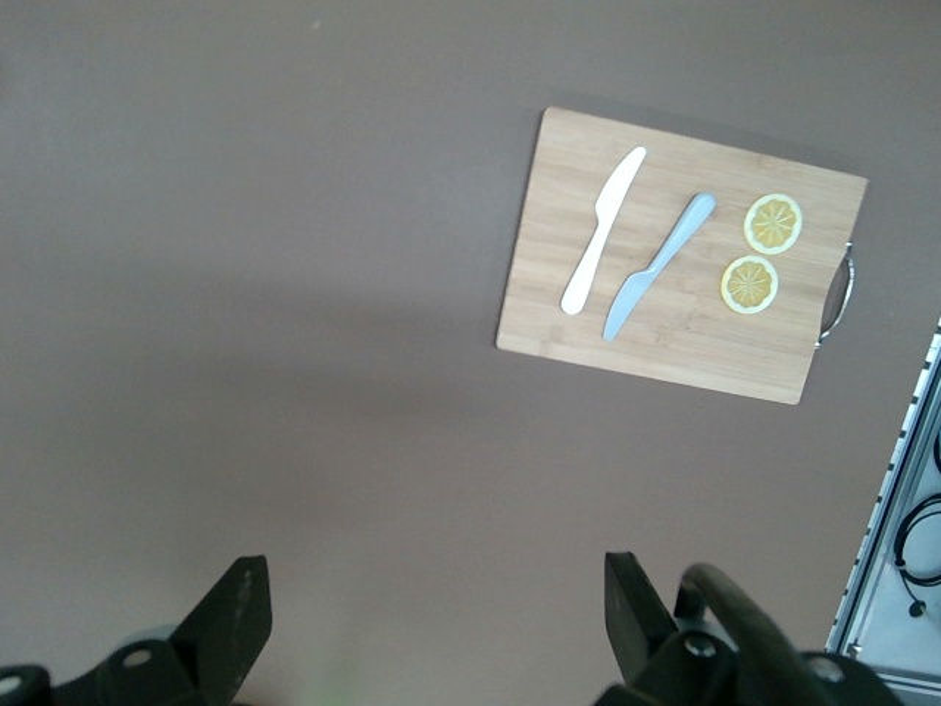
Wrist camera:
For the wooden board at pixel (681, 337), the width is 32 centimeters.
